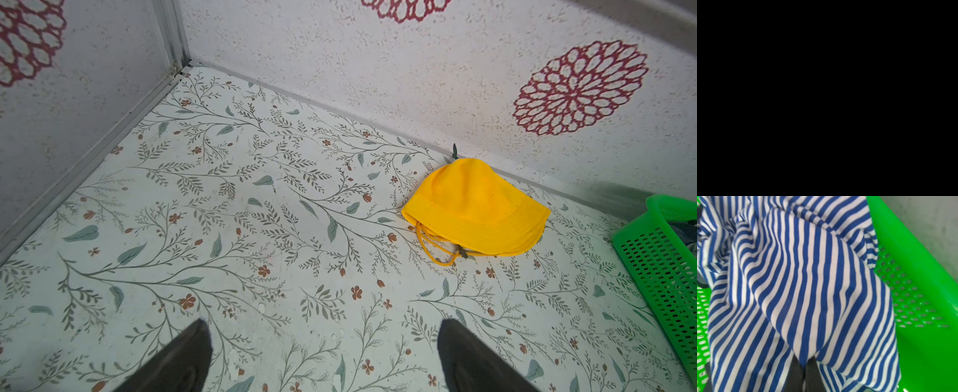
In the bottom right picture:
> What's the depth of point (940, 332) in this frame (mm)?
142 mm.
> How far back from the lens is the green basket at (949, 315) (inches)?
5.1 in.
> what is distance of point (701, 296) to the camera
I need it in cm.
17.6 cm.
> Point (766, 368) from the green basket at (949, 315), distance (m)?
0.145 m.
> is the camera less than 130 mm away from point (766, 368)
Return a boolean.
True
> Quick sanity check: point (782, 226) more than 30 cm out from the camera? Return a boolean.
False
